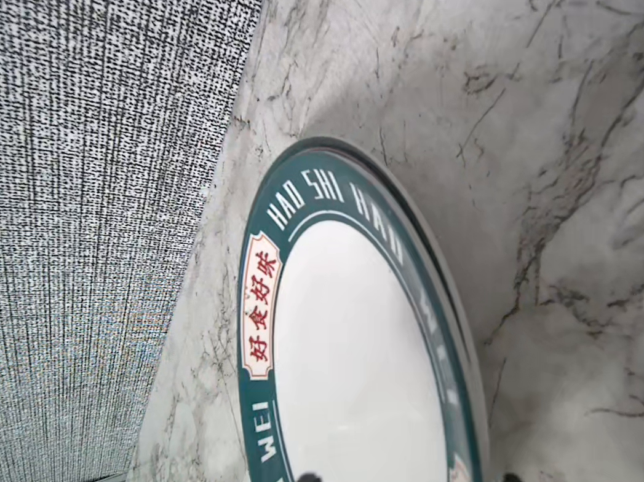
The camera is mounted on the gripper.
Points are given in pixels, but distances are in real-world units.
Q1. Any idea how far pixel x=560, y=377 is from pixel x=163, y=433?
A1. About 54.5 cm apart.

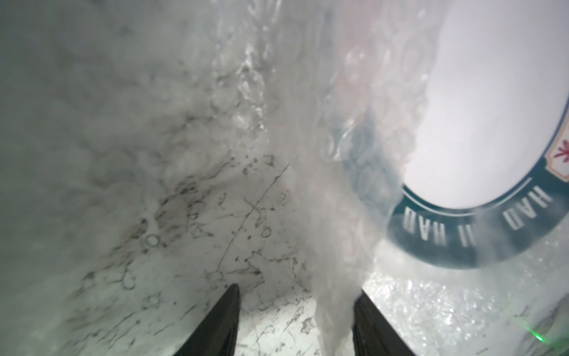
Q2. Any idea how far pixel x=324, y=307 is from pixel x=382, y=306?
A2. About 3.8 cm apart.

